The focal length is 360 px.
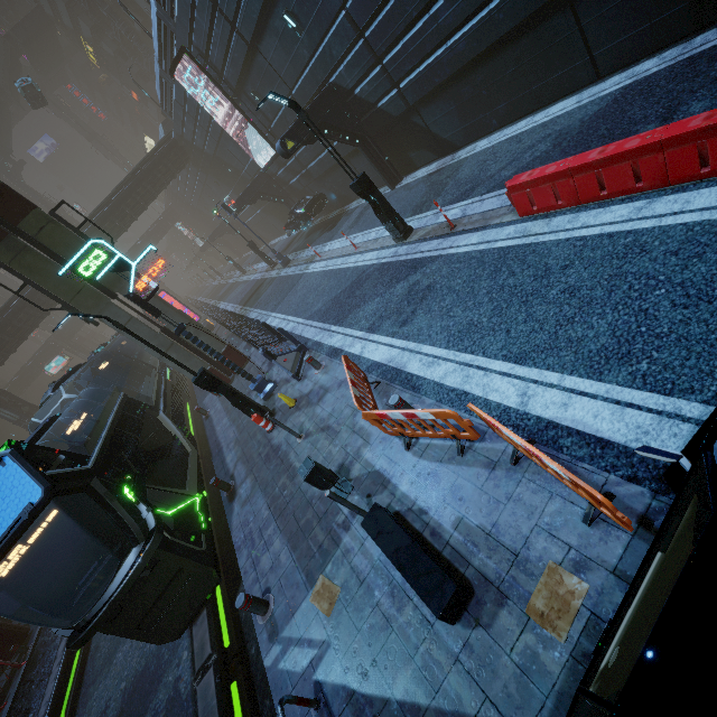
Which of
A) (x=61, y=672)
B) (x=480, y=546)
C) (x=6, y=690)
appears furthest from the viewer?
(x=6, y=690)

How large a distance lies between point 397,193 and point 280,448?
12.7 m

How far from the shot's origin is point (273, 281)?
951 inches

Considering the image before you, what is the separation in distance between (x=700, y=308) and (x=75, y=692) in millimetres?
18433

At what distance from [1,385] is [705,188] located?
86.1 metres

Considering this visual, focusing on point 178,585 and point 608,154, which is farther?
point 178,585

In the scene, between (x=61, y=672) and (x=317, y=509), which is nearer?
(x=317, y=509)

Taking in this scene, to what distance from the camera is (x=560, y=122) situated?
9547 mm

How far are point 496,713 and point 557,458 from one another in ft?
8.55

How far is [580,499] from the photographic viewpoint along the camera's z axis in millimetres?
3967

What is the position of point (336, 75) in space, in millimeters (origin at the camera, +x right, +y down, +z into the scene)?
(-877, -11355, 14391)

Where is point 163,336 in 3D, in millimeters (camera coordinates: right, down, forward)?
(-8065, -901, 14789)

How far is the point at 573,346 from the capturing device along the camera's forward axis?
17.0ft

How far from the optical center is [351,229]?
18.2 meters

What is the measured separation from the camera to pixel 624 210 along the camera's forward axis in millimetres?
6098

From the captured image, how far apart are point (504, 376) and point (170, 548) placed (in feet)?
24.8

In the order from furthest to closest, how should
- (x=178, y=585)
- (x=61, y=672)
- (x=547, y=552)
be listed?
(x=61, y=672) → (x=178, y=585) → (x=547, y=552)

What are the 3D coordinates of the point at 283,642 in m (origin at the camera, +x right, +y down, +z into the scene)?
(-1.16, 4.43, 5.59)

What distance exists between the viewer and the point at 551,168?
22.7ft

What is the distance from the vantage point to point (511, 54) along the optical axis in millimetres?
10172

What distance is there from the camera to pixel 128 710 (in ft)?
29.7

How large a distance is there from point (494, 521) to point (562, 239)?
528cm

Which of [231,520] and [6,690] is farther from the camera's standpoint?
[6,690]
